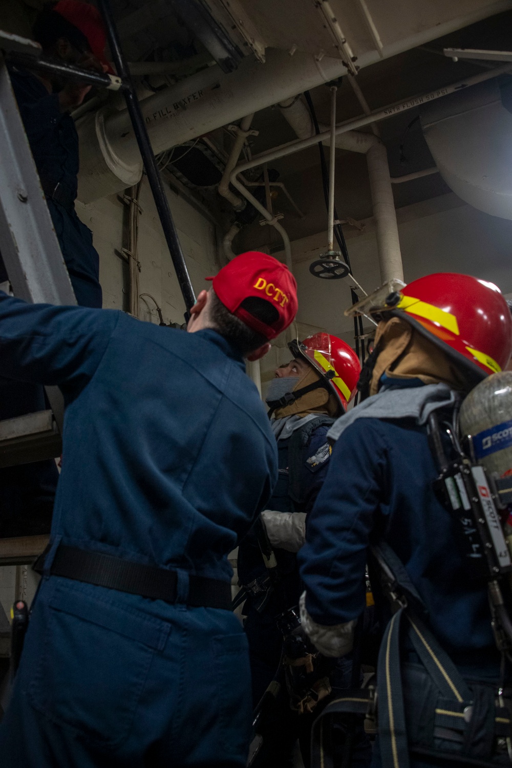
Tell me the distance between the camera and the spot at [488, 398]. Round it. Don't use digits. One hundred twenty-three centimetres.
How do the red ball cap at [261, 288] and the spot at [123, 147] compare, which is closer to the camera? The red ball cap at [261, 288].
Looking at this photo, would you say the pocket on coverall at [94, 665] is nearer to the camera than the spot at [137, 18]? Yes.
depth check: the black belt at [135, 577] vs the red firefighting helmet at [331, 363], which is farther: The red firefighting helmet.
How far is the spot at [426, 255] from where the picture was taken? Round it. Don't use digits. Three hundred fifty-two centimetres.
